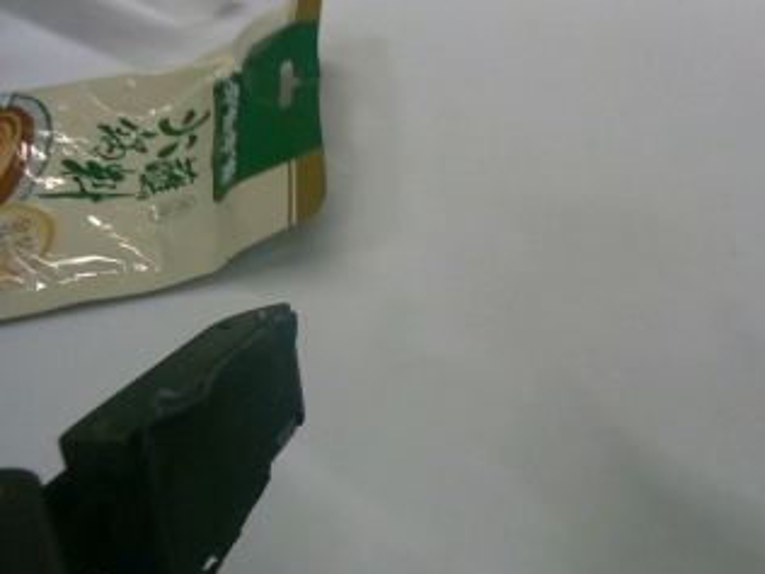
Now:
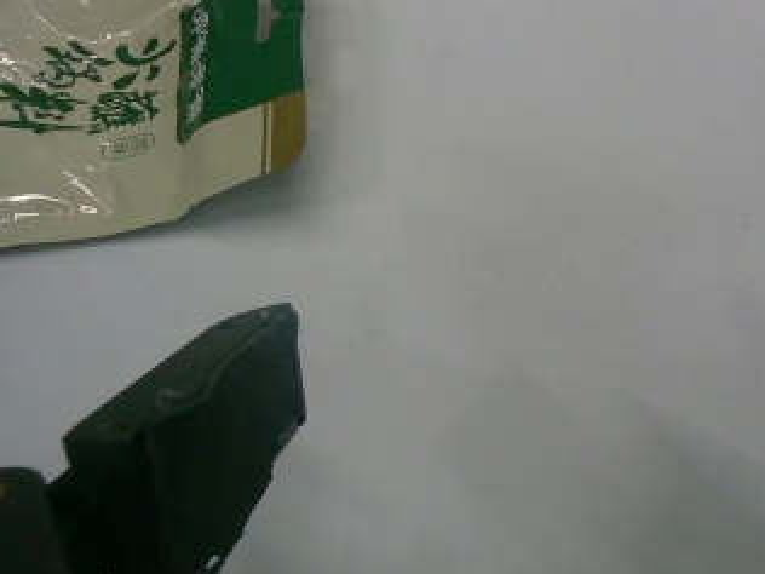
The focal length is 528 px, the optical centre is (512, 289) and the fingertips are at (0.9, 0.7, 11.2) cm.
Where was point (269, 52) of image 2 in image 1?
[292, 115]
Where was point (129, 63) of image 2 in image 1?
[170, 134]
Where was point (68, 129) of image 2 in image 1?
[121, 196]
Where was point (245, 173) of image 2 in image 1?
[274, 225]
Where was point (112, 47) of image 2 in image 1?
[156, 121]
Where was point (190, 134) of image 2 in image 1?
[224, 193]
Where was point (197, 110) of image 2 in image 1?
[230, 172]
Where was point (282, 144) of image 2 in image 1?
[305, 197]
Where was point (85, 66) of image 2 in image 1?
[134, 139]
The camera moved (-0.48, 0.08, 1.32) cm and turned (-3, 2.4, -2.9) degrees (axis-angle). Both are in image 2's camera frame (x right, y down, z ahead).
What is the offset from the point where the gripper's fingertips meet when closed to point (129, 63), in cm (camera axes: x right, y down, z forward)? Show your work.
In image 1: (170, 134)
Lens distortion: small
Corrected for the turn = (170, 134) rotated by (3, -2.4, 2.9) degrees = (141, 80)
Shift in y = 80 - 63 = 17 px
Pixels from centre = 80 - 289 = -209 px
Depth = (focal length · move down - pixels from centre · move ahead) / shift = (528 · 0.08 - (-209) · 1.32) / 17 = (42.24 - (-275.88)) / 17 = 318.12 / 17 = 18.7 cm
Right of the camera ≈ -13.7 cm
Down from the camera ≈ -8.1 cm
Offset = (right, down, depth) - fingertips = (-13.7, -8.1, 18.7) - (0.9, 0.7, 11.2) = (-14.6, -8.8, 7.5) cm
Would the fingertips close on that exact spot? no
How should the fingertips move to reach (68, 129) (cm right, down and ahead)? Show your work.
In image 1: (121, 196)
Lens distortion: small
Corrected for the turn = (121, 196) rotated by (3, -2.4, 2.9) degrees = (87, 142)
Shift in x = 87 - 68 = 19 px
Pixels from centre = 87 - 512 = -425 px
Depth = (focal length · move right - pixels from centre · move ahead) / shift = (528 · (-0.48) - (-425) · 1.32) / 19 = (-253.44 - (-561)) / 19 = 307.56 / 19 = 16.2 cm
Right of the camera = (x - centre x) · depth / focal length = (68 - 512) · 16.2 / 528 = -13.6 cm
Down from the camera = (y - centre y) · depth / focal length = (129 - 289) · 16.2 / 528 = -4.9 cm
Offset = (right, down, depth) - fingertips = (-13.6, -4.9, 16.2) - (0.9, 0.7, 11.2) = (-14.5, -5.6, 5.0) cm
Would the fingertips close on that exact spot? no
